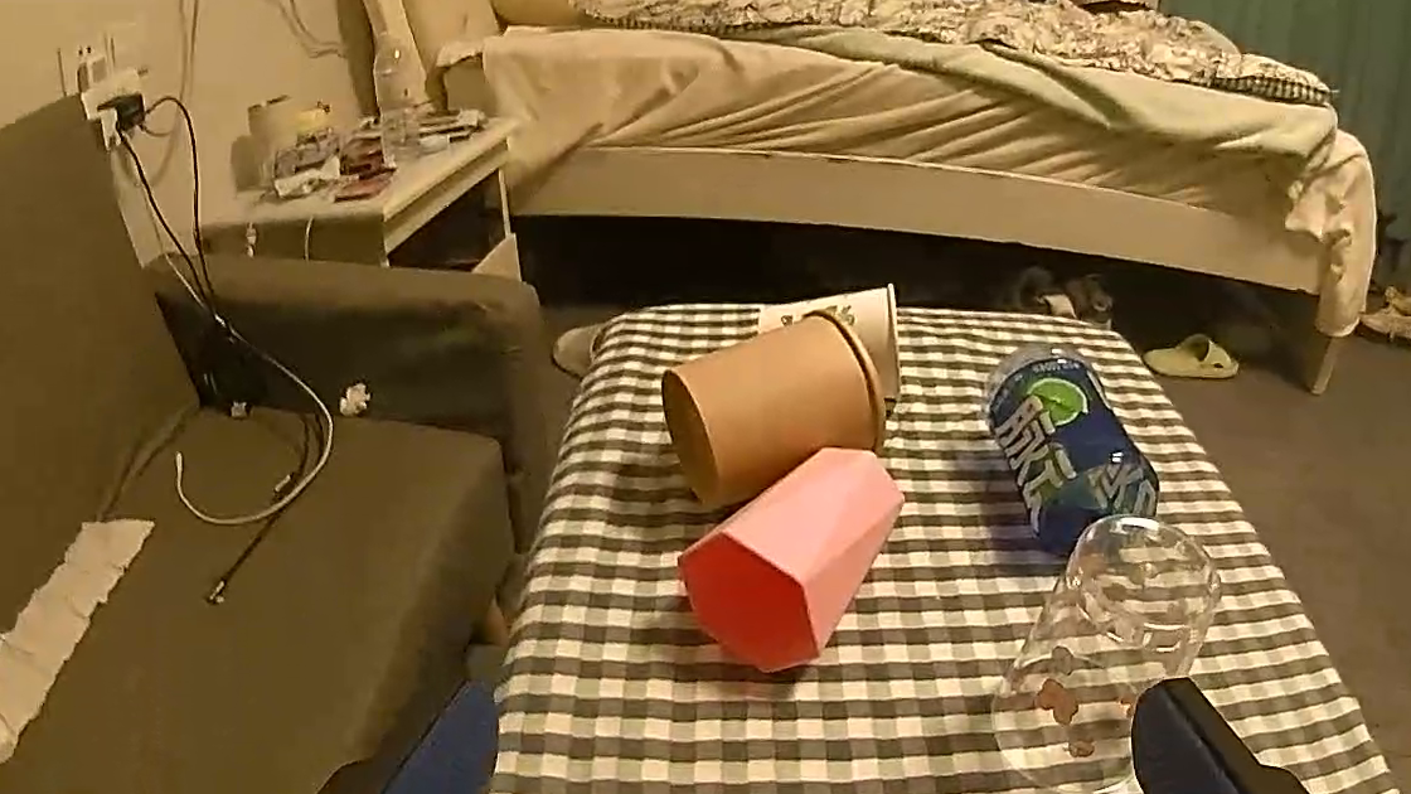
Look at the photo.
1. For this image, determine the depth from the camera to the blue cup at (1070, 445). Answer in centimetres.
Maybe 35 centimetres.
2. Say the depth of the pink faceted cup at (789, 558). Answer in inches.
Maybe 11 inches.
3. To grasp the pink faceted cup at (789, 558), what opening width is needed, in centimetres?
The pink faceted cup at (789, 558): about 6 centimetres.
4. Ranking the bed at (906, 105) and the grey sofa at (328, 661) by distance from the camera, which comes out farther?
The bed is the farther one.
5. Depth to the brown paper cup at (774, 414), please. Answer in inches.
14 inches from the camera.
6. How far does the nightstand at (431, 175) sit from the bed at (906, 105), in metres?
roughly 0.82 metres
